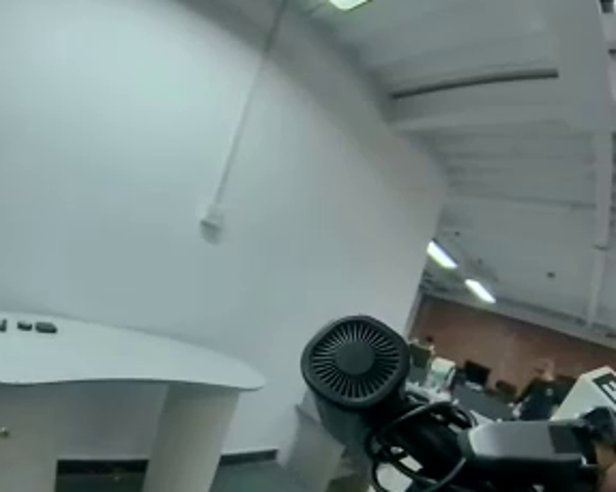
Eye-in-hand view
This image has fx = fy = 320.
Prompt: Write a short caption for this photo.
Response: Tilted view of a white-walled office

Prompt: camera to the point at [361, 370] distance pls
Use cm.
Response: It's about 21 cm away.

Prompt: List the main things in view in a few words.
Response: White wall, curved table, black ribbed device, cables, ceiling lights

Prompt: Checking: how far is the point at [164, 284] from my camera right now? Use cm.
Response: 133 cm, roughly.

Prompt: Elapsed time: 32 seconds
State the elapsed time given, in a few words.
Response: 32 seconds

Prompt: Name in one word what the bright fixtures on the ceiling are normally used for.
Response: Lighting

